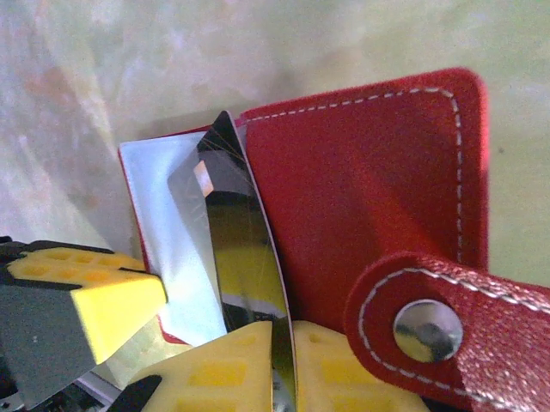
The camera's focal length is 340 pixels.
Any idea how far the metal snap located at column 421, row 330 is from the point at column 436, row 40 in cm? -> 6.9
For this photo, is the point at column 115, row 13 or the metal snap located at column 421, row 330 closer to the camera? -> metal snap located at column 421, row 330
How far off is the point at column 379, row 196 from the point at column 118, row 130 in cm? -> 14.7
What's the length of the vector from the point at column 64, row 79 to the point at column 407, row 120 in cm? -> 20.2
